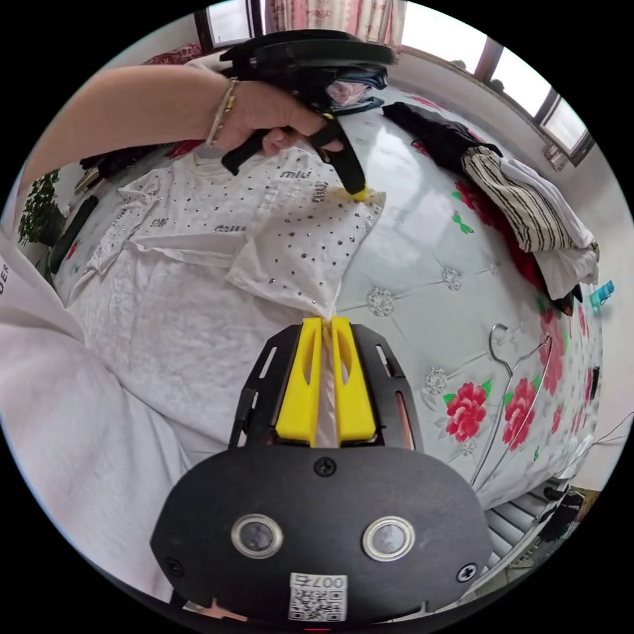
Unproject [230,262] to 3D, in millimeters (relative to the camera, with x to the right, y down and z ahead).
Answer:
(-108, -75, 205)

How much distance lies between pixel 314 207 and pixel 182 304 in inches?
8.34

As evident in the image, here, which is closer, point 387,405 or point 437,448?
point 387,405

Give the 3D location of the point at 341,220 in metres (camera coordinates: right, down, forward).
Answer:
(0.029, -0.133, 0.216)

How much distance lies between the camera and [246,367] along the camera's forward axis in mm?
187

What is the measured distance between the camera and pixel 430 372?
7.50 inches

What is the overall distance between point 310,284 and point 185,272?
0.17 m

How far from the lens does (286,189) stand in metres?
0.23

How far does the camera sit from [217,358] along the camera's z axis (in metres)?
0.19

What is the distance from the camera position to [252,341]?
0.629ft

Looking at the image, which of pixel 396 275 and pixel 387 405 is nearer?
pixel 387 405

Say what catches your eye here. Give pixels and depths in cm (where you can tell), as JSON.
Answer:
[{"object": "white quilted bedspread", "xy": [422, 218], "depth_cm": 23.2}, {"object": "black garment", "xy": [436, 132]}, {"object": "white short-sleeve shirt", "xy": [191, 290], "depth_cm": 19.9}, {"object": "wire hanger", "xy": [509, 371]}]

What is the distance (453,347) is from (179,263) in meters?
0.38

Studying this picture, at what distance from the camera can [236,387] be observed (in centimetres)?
18.1

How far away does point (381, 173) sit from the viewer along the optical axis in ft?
0.82

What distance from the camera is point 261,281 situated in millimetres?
198

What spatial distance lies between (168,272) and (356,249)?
258 millimetres

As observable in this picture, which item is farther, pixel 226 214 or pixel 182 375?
pixel 226 214
